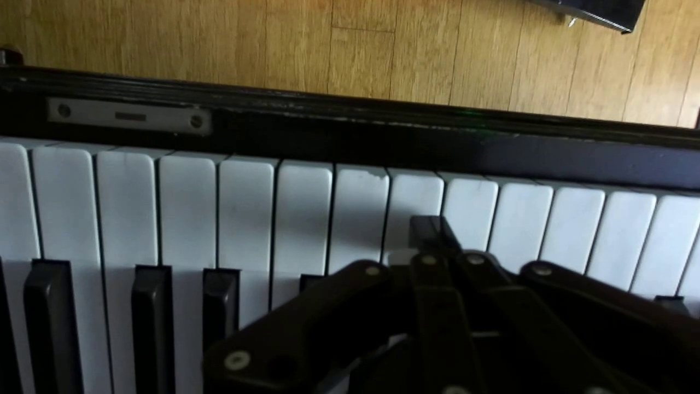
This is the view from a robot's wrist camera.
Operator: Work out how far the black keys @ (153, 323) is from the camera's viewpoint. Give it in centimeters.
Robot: 16.4
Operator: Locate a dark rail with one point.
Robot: (339, 134)
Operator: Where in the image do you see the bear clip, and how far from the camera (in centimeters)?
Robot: Not in view.
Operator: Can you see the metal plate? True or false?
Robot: True.
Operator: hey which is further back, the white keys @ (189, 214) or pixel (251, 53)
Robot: pixel (251, 53)
